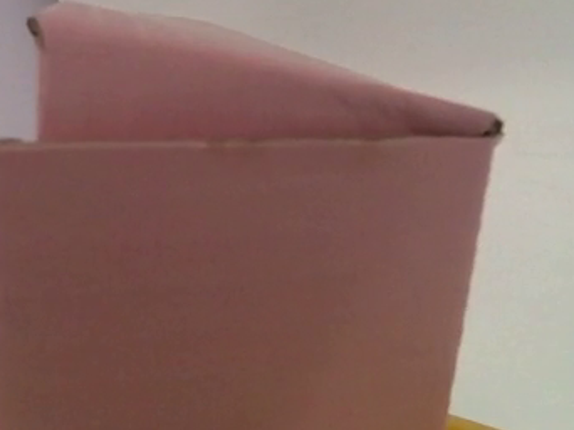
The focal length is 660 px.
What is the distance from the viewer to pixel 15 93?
725mm

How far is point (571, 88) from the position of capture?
0.746 feet

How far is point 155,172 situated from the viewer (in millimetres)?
52

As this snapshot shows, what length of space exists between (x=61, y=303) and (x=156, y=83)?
0.066 ft

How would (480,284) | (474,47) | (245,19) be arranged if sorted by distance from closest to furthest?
(474,47)
(480,284)
(245,19)

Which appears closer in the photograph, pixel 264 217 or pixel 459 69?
pixel 264 217

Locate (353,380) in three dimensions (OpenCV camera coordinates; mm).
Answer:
(6, 15, 63)

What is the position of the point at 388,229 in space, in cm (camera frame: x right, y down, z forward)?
(0.9, 0.1, 6.0)

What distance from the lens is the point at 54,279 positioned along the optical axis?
0.051 meters

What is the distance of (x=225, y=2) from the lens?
0.394m

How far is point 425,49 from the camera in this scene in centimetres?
27.5

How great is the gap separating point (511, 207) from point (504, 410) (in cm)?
12.3

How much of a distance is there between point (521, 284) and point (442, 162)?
0.813 feet

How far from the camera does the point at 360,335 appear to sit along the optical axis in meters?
0.062

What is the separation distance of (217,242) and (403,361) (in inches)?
0.87

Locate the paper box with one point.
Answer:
[227, 314]

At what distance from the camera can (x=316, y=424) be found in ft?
0.205

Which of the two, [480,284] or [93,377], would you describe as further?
[480,284]
